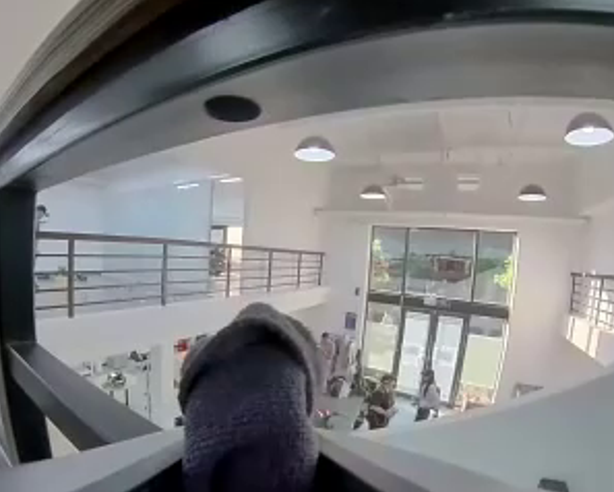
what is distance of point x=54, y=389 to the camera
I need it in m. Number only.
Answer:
0.16
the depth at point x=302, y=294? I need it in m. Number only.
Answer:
6.58
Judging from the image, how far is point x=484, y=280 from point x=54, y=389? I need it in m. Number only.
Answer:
7.47
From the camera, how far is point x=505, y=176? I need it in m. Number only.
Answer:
5.75
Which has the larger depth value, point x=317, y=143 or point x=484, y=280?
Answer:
point x=484, y=280
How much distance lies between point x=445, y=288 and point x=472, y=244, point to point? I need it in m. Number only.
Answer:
1.11
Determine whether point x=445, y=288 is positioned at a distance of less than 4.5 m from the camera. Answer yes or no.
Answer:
No
